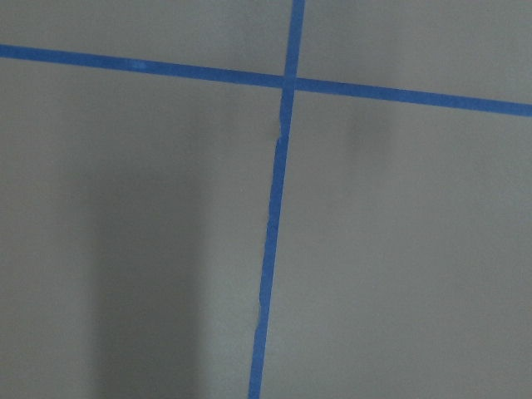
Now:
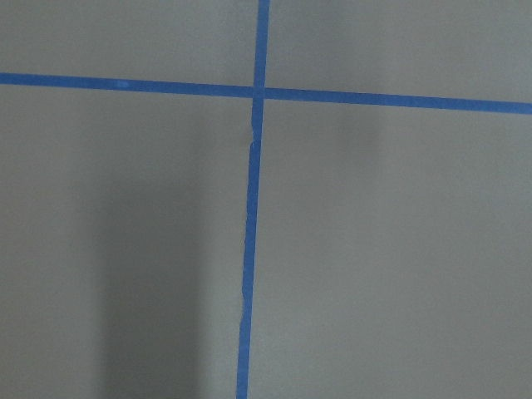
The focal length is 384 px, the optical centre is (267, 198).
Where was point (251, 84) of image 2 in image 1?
[281, 73]
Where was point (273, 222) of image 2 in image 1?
[296, 225]
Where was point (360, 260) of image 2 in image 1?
[387, 271]
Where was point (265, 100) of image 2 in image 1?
[296, 91]
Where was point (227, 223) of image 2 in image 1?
[247, 224]
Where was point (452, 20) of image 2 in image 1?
[507, 14]
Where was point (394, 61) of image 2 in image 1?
[440, 55]
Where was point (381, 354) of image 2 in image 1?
[401, 369]
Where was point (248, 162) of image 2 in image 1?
[274, 159]
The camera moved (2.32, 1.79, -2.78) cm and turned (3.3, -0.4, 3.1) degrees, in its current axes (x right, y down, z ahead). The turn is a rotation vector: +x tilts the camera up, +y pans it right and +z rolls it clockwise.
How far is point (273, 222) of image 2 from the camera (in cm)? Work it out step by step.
Match in image 1: (296, 225)
Lens distortion: small
Corrected for the turn = (296, 225) rotated by (-3.3, 0.4, -3.1) degrees = (301, 246)
Shift in x = 301 - 273 = 28 px
Pixels from centre = 301 - 267 = 34 px
Depth = (focal length · move right - pixels from centre · move ahead) / shift = (384 · 2.32 - 34 · (-2.78)) / 28 = (890.88 - (-94.52)) / 28 = 985.4 / 28 = 35.2 cm
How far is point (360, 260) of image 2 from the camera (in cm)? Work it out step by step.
Match in image 1: (387, 271)
Lens distortion: small
Corrected for the turn = (387, 271) rotated by (-3.3, 0.4, -3.1) degrees = (396, 288)
Shift in x = 396 - 360 = 36 px
Pixels from centre = 396 - 267 = 129 px
Depth = (focal length · move right - pixels from centre · move ahead) / shift = (384 · 2.32 - 129 · (-2.78)) / 36 = (890.88 - (-358.62)) / 36 = 1249.5 / 36 = 34.7 cm
